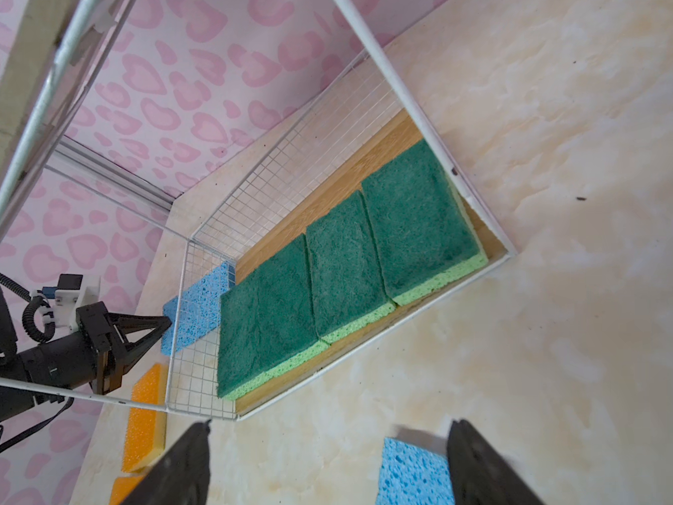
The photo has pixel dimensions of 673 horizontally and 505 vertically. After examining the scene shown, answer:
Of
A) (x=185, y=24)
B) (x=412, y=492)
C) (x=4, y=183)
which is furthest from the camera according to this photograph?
(x=185, y=24)

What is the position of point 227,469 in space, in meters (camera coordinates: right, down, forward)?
(-0.110, 0.204, 0.337)

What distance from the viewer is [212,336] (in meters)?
0.45

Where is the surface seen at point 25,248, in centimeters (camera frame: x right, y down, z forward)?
(-61.0, -0.8, 64.2)

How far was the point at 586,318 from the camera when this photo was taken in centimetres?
19.5

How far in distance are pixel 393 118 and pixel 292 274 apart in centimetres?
18.4

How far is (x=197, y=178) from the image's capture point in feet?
2.57

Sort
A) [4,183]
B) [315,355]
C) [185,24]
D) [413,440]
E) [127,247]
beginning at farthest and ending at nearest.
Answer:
[127,247] → [185,24] → [315,355] → [413,440] → [4,183]

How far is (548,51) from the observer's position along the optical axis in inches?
10.90

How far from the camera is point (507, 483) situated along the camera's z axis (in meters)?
0.07

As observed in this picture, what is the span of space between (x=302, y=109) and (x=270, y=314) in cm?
33.8

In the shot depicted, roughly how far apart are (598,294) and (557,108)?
13.7 cm

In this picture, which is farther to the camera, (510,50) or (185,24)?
(185,24)

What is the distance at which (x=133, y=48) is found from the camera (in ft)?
1.71

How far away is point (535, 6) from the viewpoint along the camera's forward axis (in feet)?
1.00

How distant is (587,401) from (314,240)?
0.752ft

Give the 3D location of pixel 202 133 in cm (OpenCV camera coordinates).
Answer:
(-26.7, -22.0, 65.7)

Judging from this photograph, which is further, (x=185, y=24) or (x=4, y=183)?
(x=185, y=24)

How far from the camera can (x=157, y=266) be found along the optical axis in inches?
27.50

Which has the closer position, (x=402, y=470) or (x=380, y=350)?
(x=402, y=470)

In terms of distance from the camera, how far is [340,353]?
0.941 ft

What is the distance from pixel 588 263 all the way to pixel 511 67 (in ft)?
0.59

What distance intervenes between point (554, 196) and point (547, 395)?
12.0 centimetres
